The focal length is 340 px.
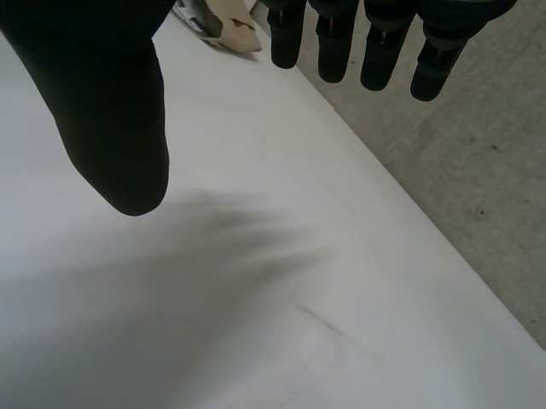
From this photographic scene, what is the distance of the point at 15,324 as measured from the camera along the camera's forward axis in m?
0.123

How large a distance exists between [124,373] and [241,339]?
64mm

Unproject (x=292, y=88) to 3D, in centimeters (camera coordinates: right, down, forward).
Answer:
(4.3, -22.1, 65.3)

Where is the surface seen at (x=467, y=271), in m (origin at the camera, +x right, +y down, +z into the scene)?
(0.342, 0.121, 0.577)

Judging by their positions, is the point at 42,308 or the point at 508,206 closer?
the point at 42,308

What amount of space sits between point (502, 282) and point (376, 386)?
49.7 cm

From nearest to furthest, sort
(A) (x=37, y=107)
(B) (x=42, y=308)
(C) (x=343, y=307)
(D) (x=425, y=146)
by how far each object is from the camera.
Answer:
(B) (x=42, y=308) → (A) (x=37, y=107) → (C) (x=343, y=307) → (D) (x=425, y=146)

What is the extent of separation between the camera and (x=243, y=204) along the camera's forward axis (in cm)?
26.9

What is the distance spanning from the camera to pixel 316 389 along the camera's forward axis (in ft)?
0.623

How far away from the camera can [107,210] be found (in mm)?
182

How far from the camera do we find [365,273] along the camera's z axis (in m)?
0.321

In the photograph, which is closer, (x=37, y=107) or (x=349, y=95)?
(x=37, y=107)

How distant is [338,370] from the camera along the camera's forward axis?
0.211 metres

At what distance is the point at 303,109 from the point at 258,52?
18.3cm

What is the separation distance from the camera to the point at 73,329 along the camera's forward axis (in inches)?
5.24

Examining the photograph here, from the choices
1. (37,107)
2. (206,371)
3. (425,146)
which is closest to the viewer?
(206,371)

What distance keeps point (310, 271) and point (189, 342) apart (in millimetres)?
128

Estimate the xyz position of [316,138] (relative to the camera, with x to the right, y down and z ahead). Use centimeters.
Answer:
(7.3, -9.8, 52.3)

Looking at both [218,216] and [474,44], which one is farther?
[474,44]

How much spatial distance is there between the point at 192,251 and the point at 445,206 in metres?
0.587

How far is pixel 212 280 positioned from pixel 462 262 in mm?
556

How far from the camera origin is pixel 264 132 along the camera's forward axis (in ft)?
1.314

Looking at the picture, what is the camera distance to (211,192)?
253 millimetres
